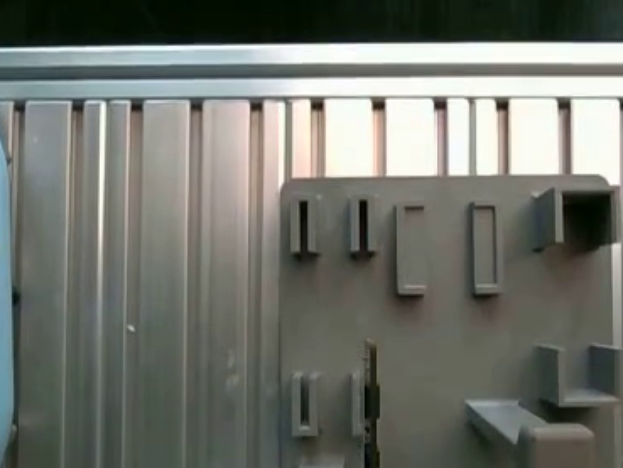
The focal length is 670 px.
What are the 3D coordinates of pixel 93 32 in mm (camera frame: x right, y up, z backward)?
(-420, 386, -1334)

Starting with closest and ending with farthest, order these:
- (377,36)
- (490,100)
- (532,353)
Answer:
(532,353) → (490,100) → (377,36)

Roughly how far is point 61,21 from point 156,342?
1.100 meters

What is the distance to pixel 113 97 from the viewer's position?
44.9cm

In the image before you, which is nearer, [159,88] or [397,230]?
[397,230]

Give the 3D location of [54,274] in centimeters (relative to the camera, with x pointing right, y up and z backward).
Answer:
(-16.7, -2.7, -43.8)

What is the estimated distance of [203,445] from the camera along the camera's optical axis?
42.0cm

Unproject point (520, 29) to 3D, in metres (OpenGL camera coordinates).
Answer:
(0.394, 0.383, -1.282)

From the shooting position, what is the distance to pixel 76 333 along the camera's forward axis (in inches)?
17.06

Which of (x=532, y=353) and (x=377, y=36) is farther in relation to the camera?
(x=377, y=36)

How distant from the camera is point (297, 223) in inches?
15.95

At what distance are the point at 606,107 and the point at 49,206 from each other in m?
0.366

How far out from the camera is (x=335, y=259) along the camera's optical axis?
16.62 inches

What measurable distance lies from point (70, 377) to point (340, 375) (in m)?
0.175

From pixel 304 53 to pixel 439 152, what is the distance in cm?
10.9

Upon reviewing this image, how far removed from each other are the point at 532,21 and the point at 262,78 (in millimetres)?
992

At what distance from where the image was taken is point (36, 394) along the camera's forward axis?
0.430 metres

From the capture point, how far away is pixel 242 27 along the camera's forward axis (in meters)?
1.315

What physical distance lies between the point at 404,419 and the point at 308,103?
211 mm

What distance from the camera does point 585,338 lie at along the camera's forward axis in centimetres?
40.7

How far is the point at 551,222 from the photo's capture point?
0.388 meters

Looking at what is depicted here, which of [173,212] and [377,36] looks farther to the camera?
[377,36]

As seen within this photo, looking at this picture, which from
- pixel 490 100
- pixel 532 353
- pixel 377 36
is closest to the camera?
pixel 532 353
